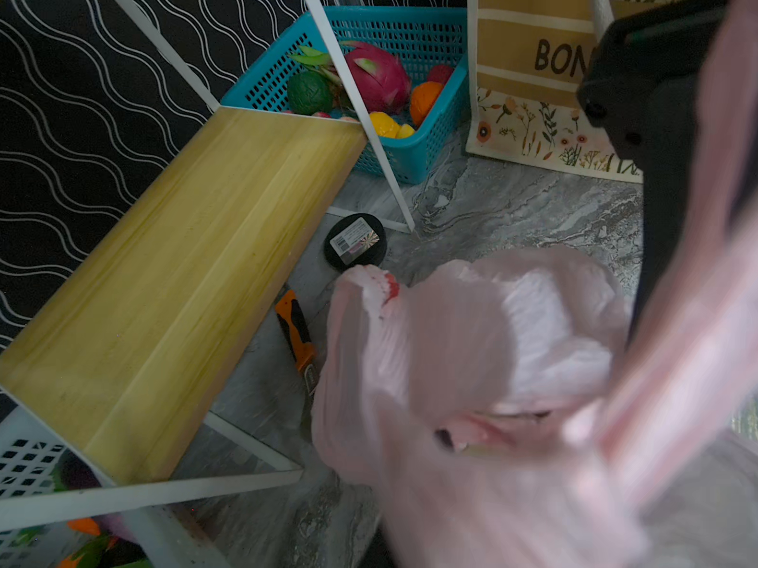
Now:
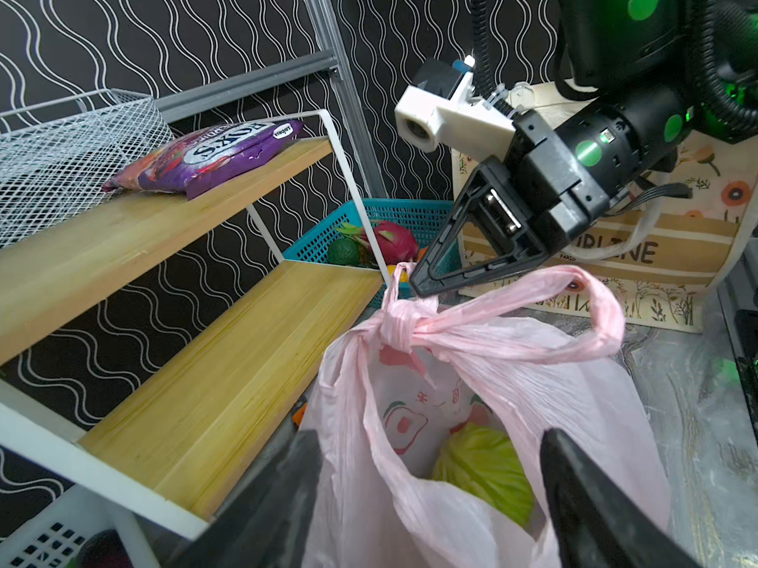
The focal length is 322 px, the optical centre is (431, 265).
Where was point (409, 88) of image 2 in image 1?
out of view
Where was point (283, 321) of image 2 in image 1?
[230, 202]
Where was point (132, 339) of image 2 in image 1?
[38, 225]
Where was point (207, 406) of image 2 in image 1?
[142, 328]
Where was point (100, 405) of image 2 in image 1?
[32, 305]
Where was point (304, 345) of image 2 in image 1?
[263, 240]
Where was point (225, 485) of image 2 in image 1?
[182, 438]
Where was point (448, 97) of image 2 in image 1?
out of view
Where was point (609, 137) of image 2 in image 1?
out of view
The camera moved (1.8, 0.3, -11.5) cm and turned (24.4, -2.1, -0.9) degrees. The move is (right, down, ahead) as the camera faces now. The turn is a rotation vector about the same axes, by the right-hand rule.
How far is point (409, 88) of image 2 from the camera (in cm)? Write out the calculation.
Same point in image 1: out of view, so can't triangulate
Depth: about 21.1 cm
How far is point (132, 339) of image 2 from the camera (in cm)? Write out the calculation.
Same point in image 1: (38, 225)
Lens distortion: small
With the camera's turn undone = (38, 225) rotated by (-24.4, 2.1, 0.9) degrees = (53, 358)
Parallax in x = 53 - 132 = -79 px
Pixels from centre = 53 - 431 = -378 px
Depth = (focal length * move right - pixels from centre * move ahead) / parallax = (322 * 1.8 - (-378) * (-11.5)) / (-79) = (579.6 - 4347) / (-79) = -3767.4 / (-79) = 47.7 cm
